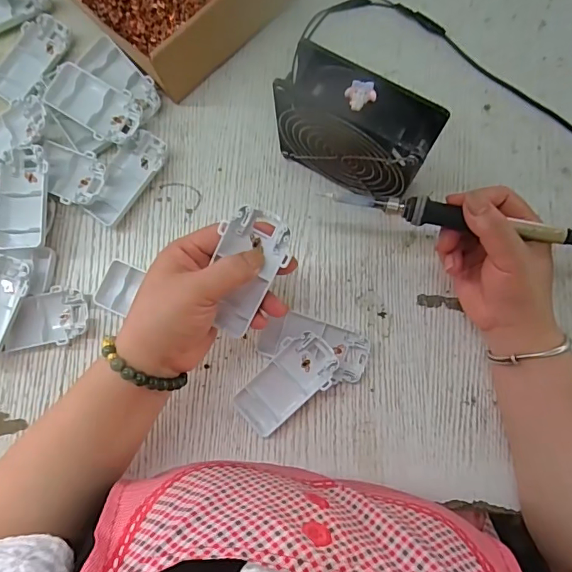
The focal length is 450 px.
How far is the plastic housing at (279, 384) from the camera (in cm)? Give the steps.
Endpoints: (243, 418), (330, 346)
Physical span ≈ 9.5 cm
Span in the image = √((330 − 243)² + (418 − 346)²) = 113 px
Depth = focal length × physical span / span in the image = 450 × 9.5 / 113 = 37.8 cm
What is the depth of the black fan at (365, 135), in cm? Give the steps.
Endpoints: (273, 81), (426, 158)
Physical span ≈ 13.6 cm
Span in the image = √((426 − 273)² + (158 − 81)²) = 171 px
Depth = focal length × physical span / span in the image = 450 × 13.6 / 171 = 35.8 cm
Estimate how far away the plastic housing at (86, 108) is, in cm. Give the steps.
Endpoints: (51, 81), (136, 129)
Physical span ≈ 9.3 cm
Span in the image = √((136 − 51)² + (129 − 81)²) = 98 px
Depth = focal length × physical span / span in the image = 450 × 9.3 / 98 = 42.7 cm
